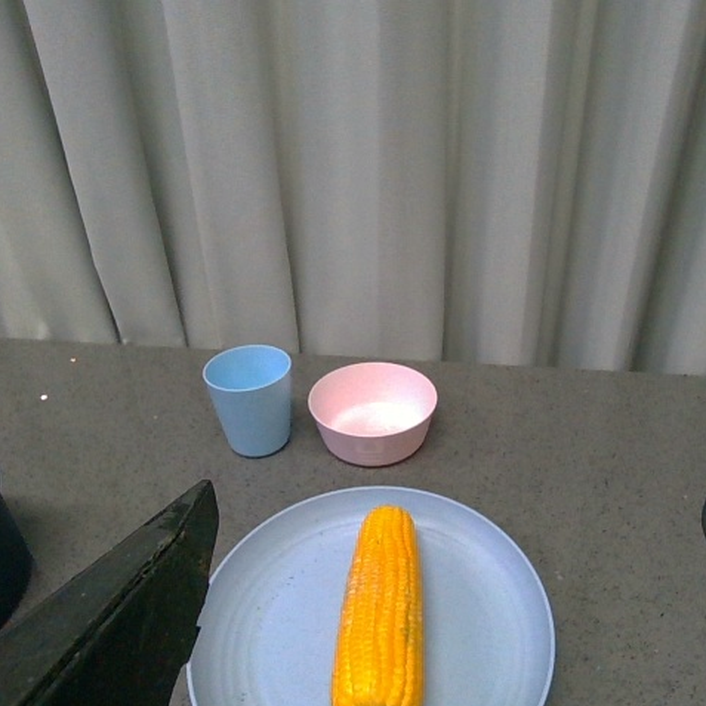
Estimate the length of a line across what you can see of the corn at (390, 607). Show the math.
True size: about 4.8 cm
Opposite edges: (342, 607), (422, 607)
Size in the image = 422 - 342 = 80 px
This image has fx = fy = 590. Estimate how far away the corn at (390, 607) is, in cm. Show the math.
Distance = focal length * true size / size in the image = 590 * 4.8 / 80 = 35.4 cm
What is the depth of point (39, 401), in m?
0.632
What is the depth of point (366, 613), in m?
0.344
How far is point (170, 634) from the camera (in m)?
0.083
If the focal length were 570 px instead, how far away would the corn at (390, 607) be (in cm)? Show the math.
Distance = focal length * true size / size in the image = 570 * 4.8 / 80 = 34.2 cm
